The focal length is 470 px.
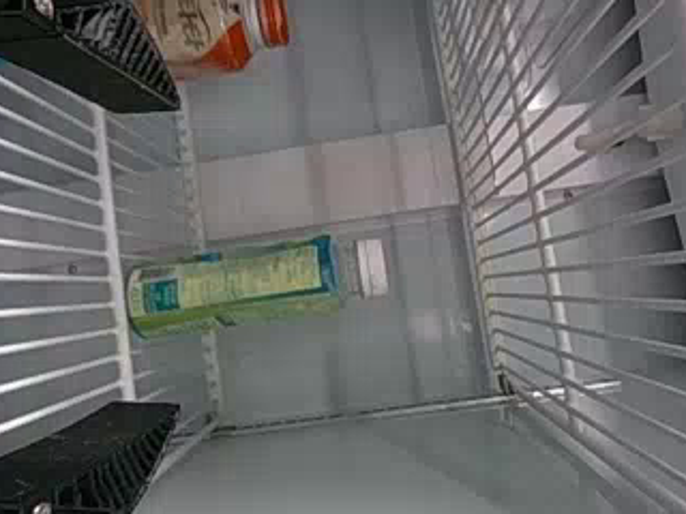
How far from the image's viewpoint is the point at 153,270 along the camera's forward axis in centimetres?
32.4

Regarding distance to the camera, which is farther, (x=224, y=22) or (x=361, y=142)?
(x=361, y=142)

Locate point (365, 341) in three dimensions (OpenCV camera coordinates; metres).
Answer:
(0.024, 0.089, 0.490)

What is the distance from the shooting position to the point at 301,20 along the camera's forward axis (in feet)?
1.632

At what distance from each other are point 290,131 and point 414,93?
138mm

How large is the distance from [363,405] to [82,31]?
42.9cm

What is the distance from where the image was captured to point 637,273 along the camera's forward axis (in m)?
0.462

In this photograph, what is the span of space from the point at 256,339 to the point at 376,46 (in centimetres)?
33.7

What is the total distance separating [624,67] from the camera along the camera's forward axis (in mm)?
469

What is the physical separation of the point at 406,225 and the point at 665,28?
0.982 ft

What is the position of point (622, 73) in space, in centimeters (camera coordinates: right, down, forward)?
(28.9, -19.0, 46.9)

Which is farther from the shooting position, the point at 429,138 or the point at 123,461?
the point at 429,138

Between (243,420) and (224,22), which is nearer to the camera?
(224,22)

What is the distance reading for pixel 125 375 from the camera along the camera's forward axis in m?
0.306

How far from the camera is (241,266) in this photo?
315 millimetres

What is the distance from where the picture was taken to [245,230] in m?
0.482

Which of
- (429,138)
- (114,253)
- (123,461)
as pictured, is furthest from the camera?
(429,138)

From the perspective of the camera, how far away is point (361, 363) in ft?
1.602

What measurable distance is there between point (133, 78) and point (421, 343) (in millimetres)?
395

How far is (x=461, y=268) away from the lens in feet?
1.594

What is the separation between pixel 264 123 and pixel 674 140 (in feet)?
1.315

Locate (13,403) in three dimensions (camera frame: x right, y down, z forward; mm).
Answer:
(-332, 148, 475)

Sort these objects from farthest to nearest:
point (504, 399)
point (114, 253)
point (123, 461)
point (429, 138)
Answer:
point (429, 138), point (504, 399), point (114, 253), point (123, 461)
